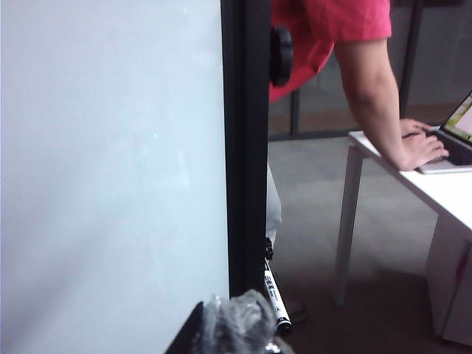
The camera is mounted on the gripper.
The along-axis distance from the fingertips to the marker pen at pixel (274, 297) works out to 17.6 cm.
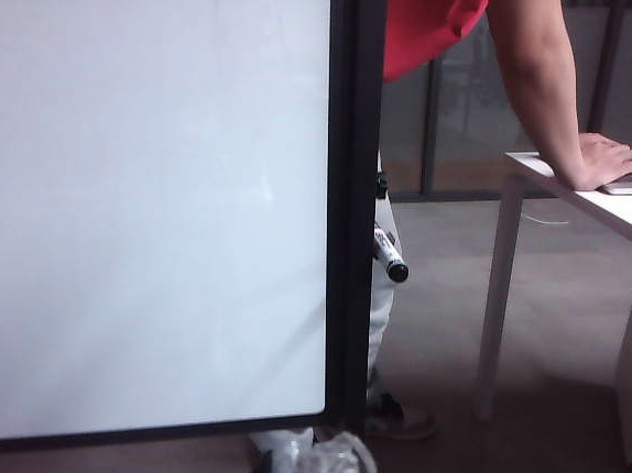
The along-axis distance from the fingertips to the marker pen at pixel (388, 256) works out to 26.6 cm.
